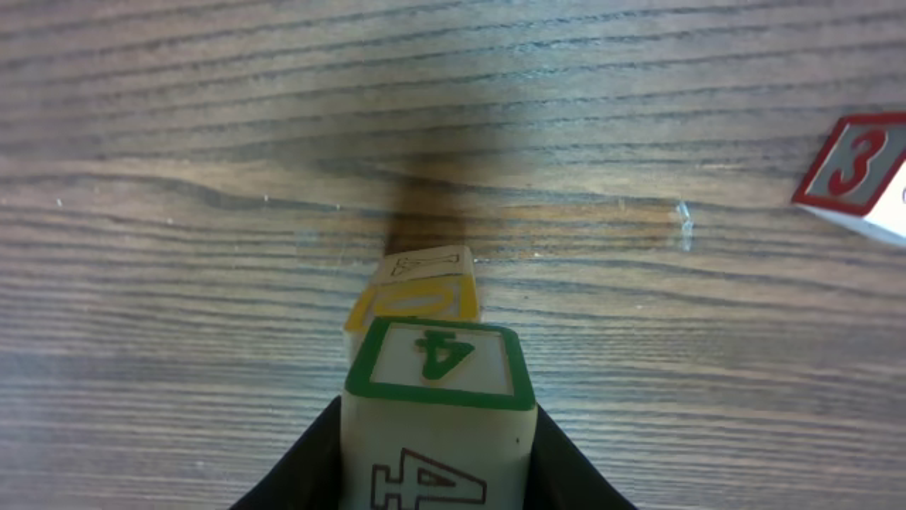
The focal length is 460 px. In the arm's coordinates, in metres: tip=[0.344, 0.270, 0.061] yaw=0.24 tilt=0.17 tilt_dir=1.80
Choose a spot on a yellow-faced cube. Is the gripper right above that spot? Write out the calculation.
Yellow-faced cube: at (418, 296)
Where the gripper would land: (448, 421)
Error right in the picture ≈ -0.008 m
Error up in the picture ≈ 0.017 m
Picture right, in the arm's axes = (cos(yaw), sin(yaw)) = (cos(0.24), sin(0.24)) = (0.971, 0.238)
Picture up, in the arm's axes = (-sin(yaw), cos(yaw)) = (-0.238, 0.971)
Move = error right · picture right + error up · picture up = -0.008 · (0.971, 0.238) + 0.017 · (-0.238, 0.971) = (-0.012, 0.015) m
Target = tip + move = (0.344, 0.270) + (-0.012, 0.015) = (0.332, 0.285) m
Distance to move = √((-0.012)² + 0.015²) = 0.019 m
Lined up (within 0.02 m)? 0.019 < 0.02, so yes
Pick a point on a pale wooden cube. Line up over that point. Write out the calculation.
Pale wooden cube: at (442, 374)
Where the gripper would land: (448, 421)
Error right in the picture ≈ -0.002 m
Error up in the picture ≈ 0.018 m
Picture right, in the arm's axes = (cos(yaw), sin(yaw)) = (cos(0.24), sin(0.24)) = (0.971, 0.238)
Picture up, in the arm's axes = (-sin(yaw), cos(yaw)) = (-0.238, 0.971)
Move = error right · picture right + error up · picture up = -0.002 · (0.971, 0.238) + 0.018 · (-0.238, 0.971) = (-0.006, 0.017) m
Target = tip + move = (0.344, 0.270) + (-0.006, 0.017) = (0.338, 0.287) m
Distance to move = √((-0.006)² + 0.017²) = 0.018 m
Lined up already (within 0.02 m)? 0.018 < 0.02, so yes
